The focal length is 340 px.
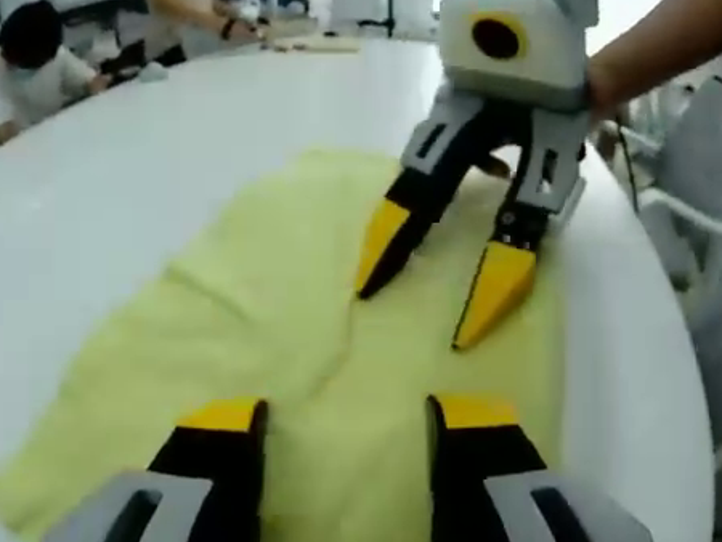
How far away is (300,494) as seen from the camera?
0.101 meters

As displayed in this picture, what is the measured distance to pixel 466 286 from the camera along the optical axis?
0.588 ft

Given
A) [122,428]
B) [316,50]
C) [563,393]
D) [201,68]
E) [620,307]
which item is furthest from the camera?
[316,50]

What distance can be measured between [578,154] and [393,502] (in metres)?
0.174

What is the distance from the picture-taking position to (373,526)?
0.307 feet

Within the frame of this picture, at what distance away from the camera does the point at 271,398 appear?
12.9cm

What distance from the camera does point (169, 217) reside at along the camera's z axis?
22.2 centimetres

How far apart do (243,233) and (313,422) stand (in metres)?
0.131

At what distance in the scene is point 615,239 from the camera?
0.232 m

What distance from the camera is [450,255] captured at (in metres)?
0.197

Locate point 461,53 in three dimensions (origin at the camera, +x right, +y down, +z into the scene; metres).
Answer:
(0.052, -0.108, 0.141)

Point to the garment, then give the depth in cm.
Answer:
(305, 345), 14.9 cm

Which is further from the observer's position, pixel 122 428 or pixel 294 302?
pixel 294 302

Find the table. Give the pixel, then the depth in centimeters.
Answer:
(64, 217), 21.8 centimeters

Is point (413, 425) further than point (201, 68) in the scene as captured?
No

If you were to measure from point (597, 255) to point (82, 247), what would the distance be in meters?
0.386

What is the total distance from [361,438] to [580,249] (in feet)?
0.677

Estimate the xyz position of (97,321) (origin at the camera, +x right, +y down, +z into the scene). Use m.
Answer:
(-0.146, 0.031, 0.147)

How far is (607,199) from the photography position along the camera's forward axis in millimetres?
285
